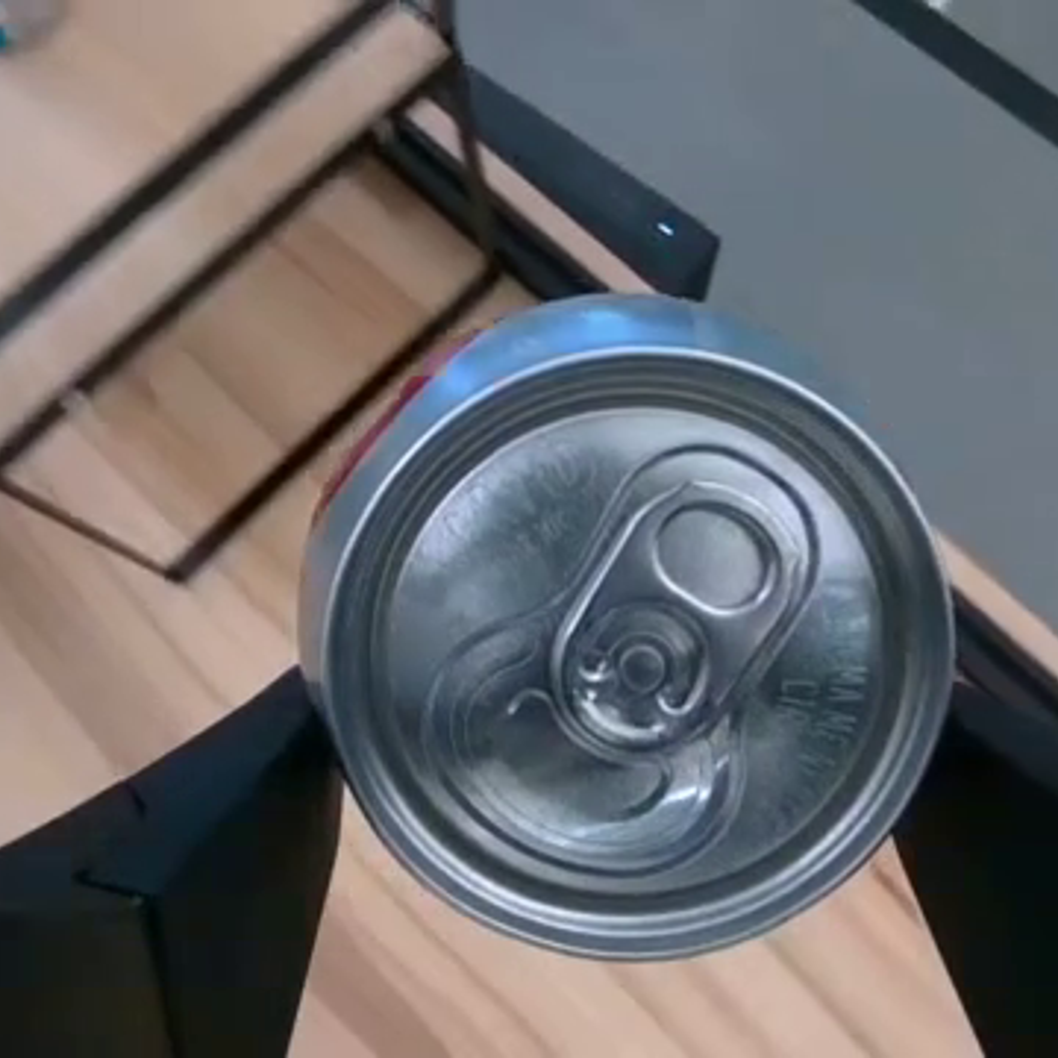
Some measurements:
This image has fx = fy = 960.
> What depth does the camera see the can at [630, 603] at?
8.6 centimeters
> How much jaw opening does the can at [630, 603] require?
5.7 centimeters
